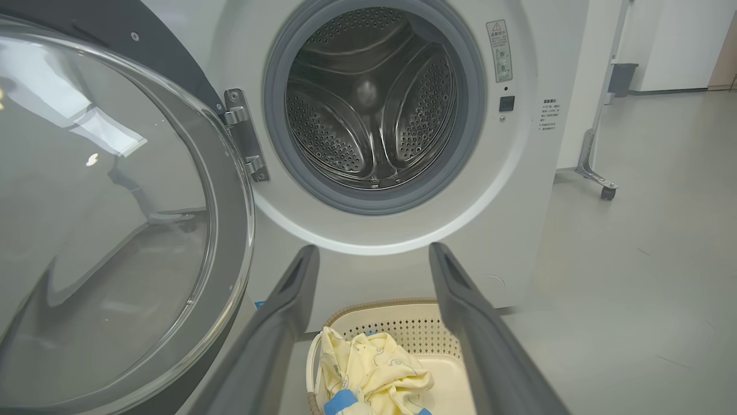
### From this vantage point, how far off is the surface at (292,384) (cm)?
Maybe 54 centimetres.

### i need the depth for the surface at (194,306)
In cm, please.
Looks like 30 centimetres.

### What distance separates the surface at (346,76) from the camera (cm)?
71 centimetres or so.

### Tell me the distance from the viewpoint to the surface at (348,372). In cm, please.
Maybe 43 centimetres.

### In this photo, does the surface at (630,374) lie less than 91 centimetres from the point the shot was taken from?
Yep

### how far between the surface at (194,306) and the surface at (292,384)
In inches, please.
The distance is about 13 inches.

